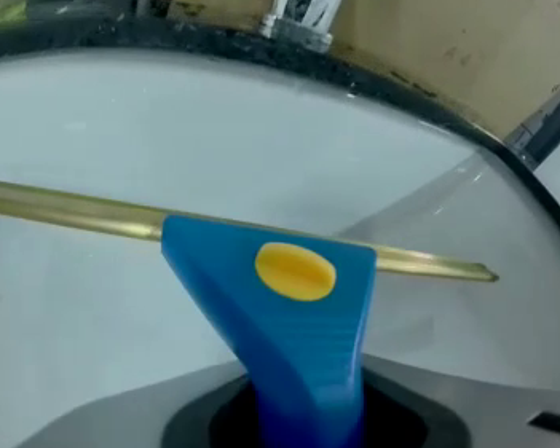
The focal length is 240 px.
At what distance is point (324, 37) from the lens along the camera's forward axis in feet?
0.428

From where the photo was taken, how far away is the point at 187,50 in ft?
0.289

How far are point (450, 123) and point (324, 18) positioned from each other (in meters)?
0.116

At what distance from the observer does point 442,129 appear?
0.497ft

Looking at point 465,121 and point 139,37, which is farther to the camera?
point 465,121

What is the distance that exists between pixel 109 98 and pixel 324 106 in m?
0.103

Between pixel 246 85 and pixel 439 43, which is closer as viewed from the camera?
pixel 246 85

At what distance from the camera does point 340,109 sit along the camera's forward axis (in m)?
0.124

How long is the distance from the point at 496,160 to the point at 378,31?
0.556ft

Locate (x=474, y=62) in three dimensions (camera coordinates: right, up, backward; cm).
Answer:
(21.8, 19.1, -19.7)

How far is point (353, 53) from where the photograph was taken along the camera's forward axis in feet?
0.652

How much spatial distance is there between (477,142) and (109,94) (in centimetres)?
26.1

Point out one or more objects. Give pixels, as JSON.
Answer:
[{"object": "blue handle", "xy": [281, 324]}, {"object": "long brass-yellow blade", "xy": [63, 204]}]

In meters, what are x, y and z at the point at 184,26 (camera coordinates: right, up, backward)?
(-0.042, 0.083, -0.083)

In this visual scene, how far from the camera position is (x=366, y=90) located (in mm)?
120

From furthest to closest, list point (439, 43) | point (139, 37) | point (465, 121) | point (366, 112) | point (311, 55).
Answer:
point (439, 43), point (465, 121), point (366, 112), point (311, 55), point (139, 37)

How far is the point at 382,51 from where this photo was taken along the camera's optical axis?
0.198m

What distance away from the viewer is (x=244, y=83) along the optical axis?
0.336 feet
